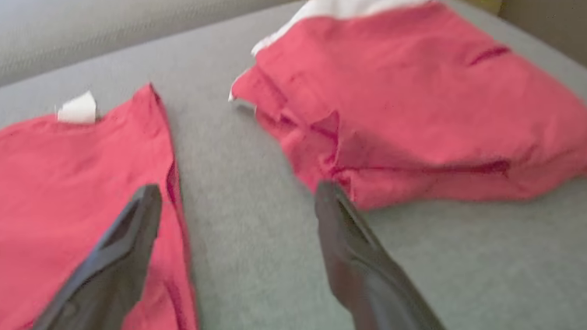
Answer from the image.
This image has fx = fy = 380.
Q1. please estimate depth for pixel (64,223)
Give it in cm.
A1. 19.8 centimeters

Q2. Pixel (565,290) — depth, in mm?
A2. 178 millimeters

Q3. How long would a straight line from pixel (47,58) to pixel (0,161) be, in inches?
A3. 12.5 inches

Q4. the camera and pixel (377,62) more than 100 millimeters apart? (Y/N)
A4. Y

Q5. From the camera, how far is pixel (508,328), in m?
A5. 0.168 meters

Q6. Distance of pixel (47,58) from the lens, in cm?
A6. 48.0 centimeters

